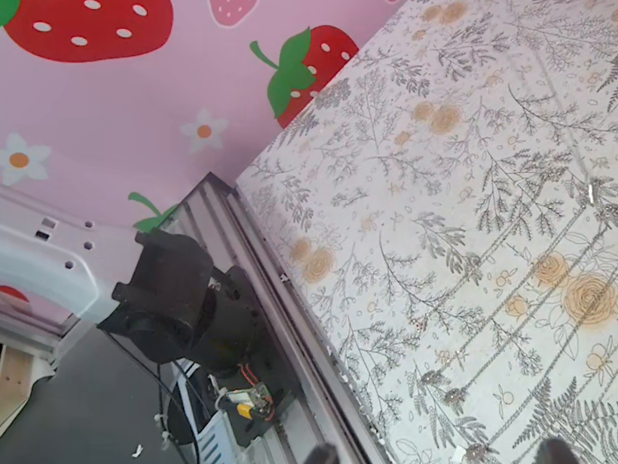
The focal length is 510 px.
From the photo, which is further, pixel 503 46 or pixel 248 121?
pixel 248 121

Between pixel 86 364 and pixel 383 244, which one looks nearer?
pixel 383 244

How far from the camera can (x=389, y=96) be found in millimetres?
631

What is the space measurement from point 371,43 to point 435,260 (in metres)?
0.386

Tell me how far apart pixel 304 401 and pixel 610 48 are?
42.7 cm

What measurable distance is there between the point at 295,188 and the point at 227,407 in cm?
25.4

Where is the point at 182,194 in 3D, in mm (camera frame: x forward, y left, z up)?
(820, 175, 57)

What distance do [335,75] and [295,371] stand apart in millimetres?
466

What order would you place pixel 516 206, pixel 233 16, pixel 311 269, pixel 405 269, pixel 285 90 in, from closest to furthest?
pixel 516 206 → pixel 405 269 → pixel 311 269 → pixel 233 16 → pixel 285 90

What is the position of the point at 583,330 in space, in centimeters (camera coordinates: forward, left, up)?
(33.9, -19.8, -6.7)

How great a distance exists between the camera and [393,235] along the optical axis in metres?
0.510

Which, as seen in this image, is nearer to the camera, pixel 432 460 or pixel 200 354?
pixel 432 460

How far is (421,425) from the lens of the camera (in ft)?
1.294

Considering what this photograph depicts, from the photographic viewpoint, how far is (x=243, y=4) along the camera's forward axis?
71.5 cm

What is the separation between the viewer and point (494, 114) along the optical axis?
19.57 inches

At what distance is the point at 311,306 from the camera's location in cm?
54.1

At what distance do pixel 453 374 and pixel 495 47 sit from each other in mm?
356

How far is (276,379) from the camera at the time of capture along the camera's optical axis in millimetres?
509

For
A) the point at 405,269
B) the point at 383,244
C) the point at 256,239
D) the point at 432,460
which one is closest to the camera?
the point at 432,460

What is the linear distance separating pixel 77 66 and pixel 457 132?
0.474 metres

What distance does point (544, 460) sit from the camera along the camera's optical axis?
8.5 cm

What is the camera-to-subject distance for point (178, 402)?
0.585 metres

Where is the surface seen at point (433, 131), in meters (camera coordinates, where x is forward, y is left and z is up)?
(0.545, -0.140, 0.105)
